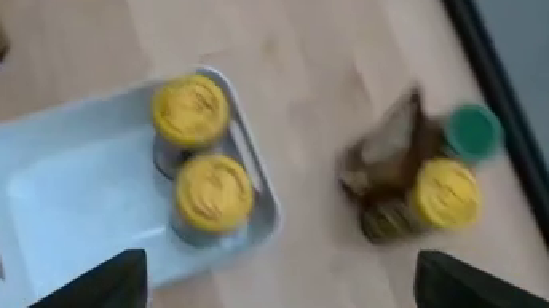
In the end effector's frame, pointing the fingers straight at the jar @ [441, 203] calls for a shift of 128 millimeters right and 79 millimeters down.
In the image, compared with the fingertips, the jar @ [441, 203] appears higher.
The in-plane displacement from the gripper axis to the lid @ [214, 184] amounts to 23 millimeters left and 60 millimeters down.
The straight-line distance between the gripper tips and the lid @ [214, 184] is 217 millimeters.
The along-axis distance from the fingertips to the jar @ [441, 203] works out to 222 millimeters.
